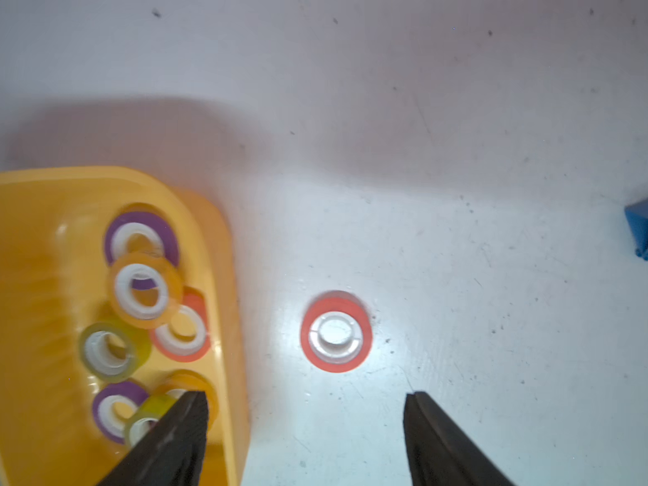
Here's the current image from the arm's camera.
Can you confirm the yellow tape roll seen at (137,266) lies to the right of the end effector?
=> no
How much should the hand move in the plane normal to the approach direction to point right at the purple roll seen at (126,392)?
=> left by 16.2 cm, down by 12.1 cm
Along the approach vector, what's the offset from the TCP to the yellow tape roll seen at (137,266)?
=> 11.3 cm
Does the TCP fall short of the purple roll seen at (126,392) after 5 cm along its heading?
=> yes
